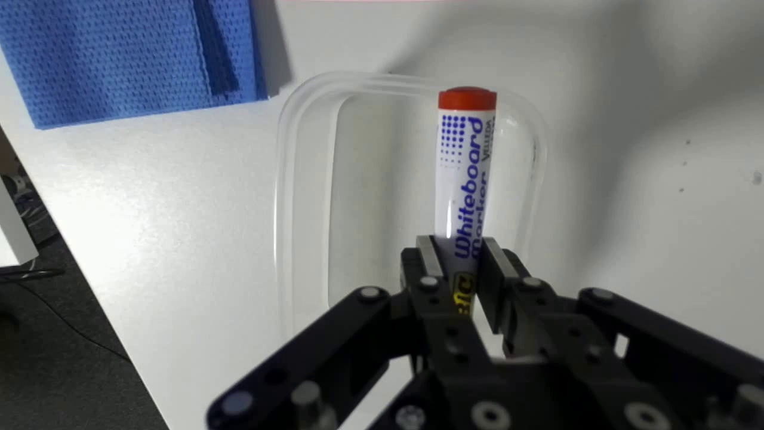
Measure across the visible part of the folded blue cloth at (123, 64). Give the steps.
Physical size: about 12.5 cm
Edge pixels: (8, 64), (260, 64)
Size in the image = 260 - 8 = 252 px
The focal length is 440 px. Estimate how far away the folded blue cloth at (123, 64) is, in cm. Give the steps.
Distance = focal length * physical size / size in the image = 440 * 12.5 / 252 = 21.8 cm
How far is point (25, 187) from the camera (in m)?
0.514
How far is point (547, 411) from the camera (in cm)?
8.5
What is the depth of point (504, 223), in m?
0.249
